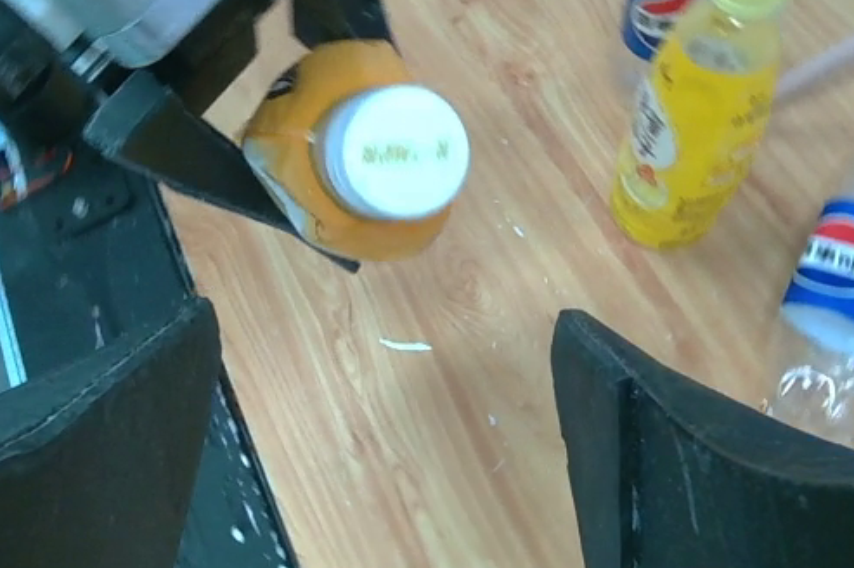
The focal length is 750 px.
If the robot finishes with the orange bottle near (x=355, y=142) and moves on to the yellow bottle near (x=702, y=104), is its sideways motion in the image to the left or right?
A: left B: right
B
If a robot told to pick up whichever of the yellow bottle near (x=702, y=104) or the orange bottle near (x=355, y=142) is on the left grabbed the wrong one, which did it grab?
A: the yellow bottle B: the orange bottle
A
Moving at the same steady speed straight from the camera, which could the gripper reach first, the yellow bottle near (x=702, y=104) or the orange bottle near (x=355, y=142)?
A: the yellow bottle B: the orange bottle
B
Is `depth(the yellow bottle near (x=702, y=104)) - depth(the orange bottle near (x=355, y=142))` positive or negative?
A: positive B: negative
A
